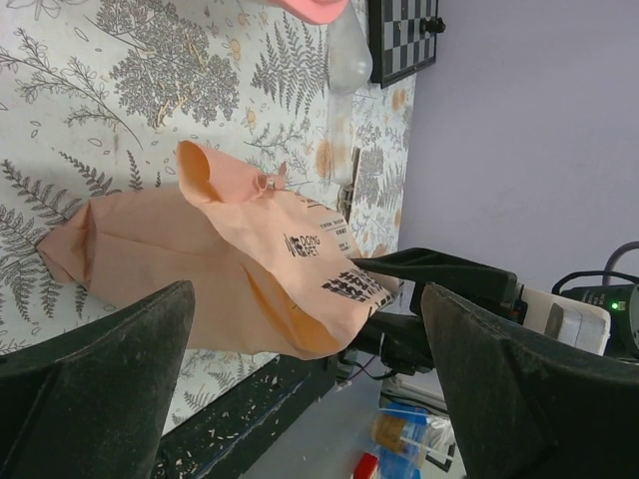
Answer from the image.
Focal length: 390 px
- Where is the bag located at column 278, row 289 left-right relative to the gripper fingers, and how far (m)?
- Left by 0.013 m.
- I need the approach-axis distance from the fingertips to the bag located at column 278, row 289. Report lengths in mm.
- 12 mm.
